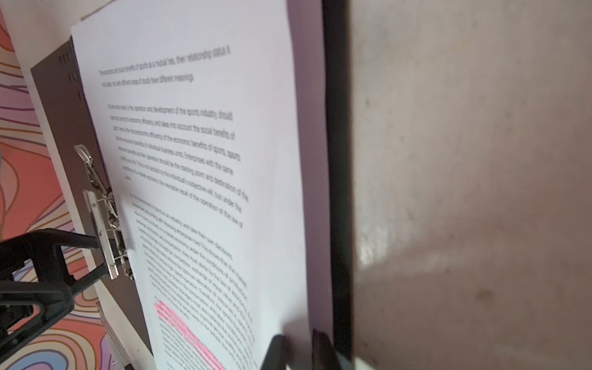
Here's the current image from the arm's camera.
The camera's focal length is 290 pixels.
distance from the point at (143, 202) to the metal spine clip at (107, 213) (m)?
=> Around 0.07 m.
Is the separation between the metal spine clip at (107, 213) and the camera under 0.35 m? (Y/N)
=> Y.
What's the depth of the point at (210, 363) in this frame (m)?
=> Around 0.18 m.
